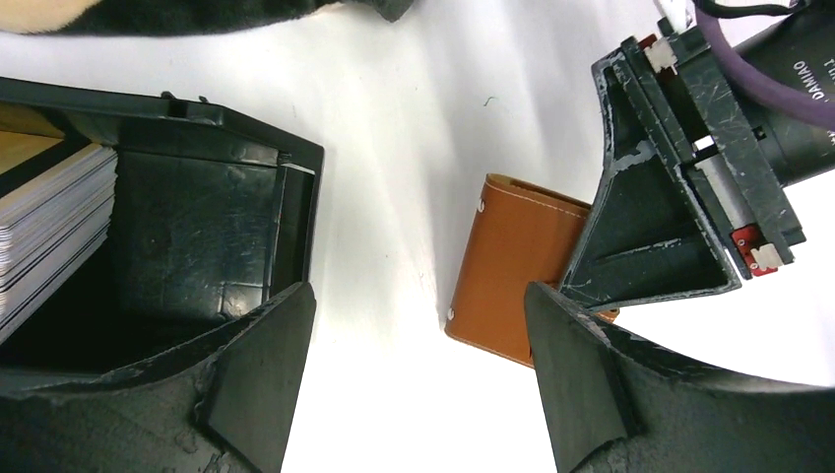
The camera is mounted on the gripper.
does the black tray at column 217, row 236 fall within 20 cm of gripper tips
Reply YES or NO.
YES
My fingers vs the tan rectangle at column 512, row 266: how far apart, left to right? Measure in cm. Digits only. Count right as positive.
+4.8
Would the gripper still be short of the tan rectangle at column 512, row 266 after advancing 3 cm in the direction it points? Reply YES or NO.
YES
